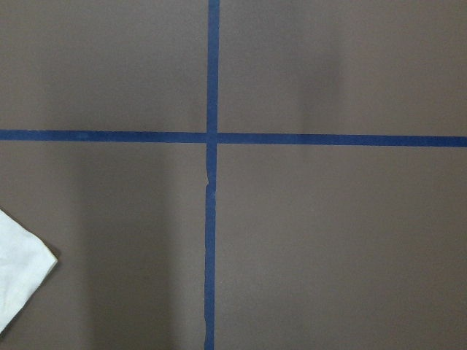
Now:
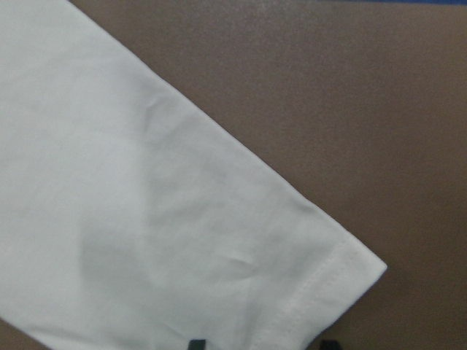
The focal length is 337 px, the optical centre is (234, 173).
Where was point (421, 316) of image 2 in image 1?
[91, 279]
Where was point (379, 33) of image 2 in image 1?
[60, 154]
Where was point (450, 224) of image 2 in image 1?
[100, 238]
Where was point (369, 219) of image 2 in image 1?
[64, 237]
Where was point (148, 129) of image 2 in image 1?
out of view
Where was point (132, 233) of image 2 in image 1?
out of view
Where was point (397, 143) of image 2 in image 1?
[73, 203]
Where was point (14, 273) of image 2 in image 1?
out of view
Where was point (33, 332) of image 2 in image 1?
out of view
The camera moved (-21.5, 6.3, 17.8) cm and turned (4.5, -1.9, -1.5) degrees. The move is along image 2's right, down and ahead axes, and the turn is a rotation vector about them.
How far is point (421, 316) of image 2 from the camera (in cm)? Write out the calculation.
In image 1: (91, 279)
Lens distortion: small
Without the rotation = (91, 279) rotated by (-4.5, 1.9, 1.5) degrees = (97, 303)
Parallax in x = 97 - 421 = -324 px
Pixels from centre = 97 - 234 = -137 px
Depth = (focal length * move right - pixels from centre * move ahead) / parallax = (337 * (-21.5) - (-137) * 17.8) / (-324) = (-7245.5 - (-2438.6)) / (-324) = -4806.9 / (-324) = 14.8 cm
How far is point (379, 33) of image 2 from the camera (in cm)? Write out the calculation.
In image 1: (60, 154)
Lens distortion: small
Without the rotation = (60, 154) rotated by (-4.5, 1.9, 1.5) degrees = (74, 176)
Parallax in x = 74 - 379 = -305 px
Pixels from centre = 74 - 234 = -160 px
Depth = (focal length * move right - pixels from centre * move ahead) / parallax = (337 * (-21.5) - (-160) * 17.8) / (-305) = (-7245.5 - (-2848)) / (-305) = -4397.5 / (-305) = 14.4 cm
